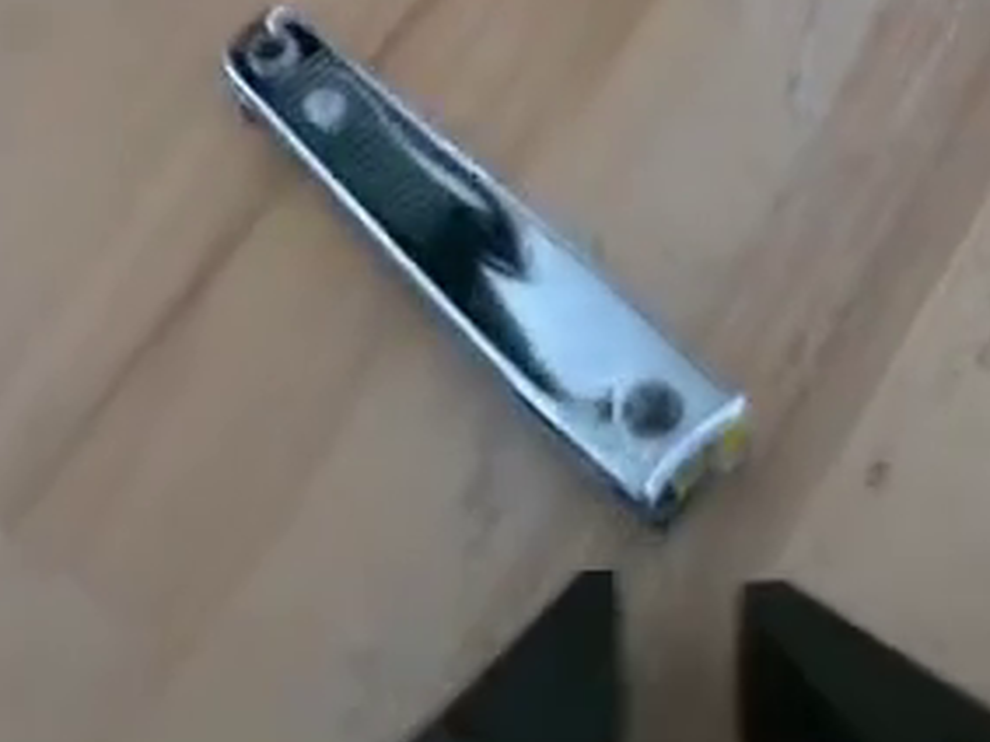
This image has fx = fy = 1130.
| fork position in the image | Not in this picture. |
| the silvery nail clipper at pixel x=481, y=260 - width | 15 mm. |
